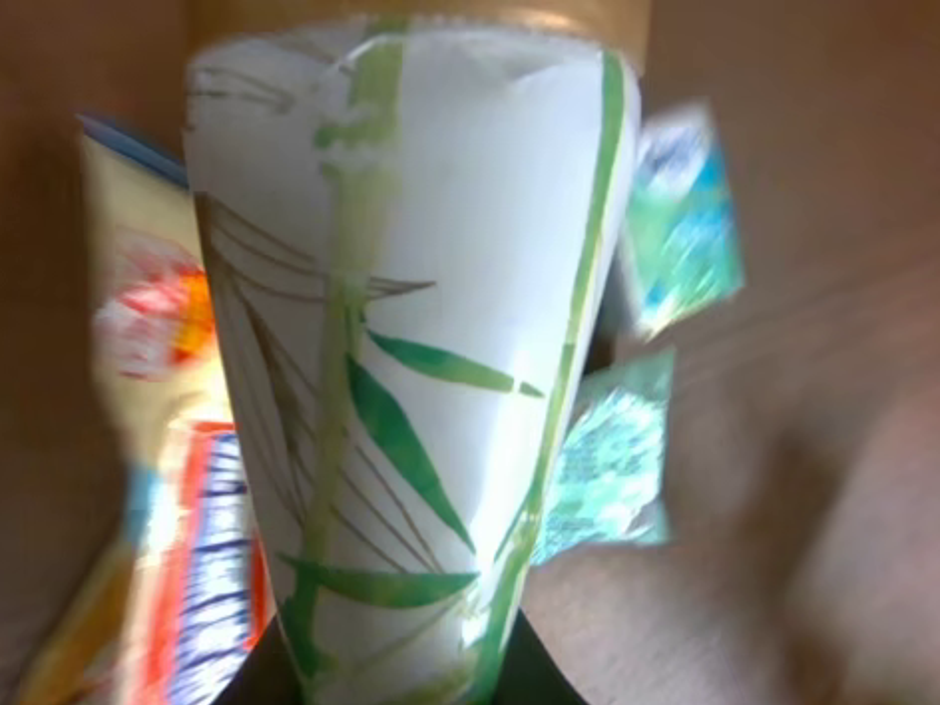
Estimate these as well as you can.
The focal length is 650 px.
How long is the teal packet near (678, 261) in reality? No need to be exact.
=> About 3 inches
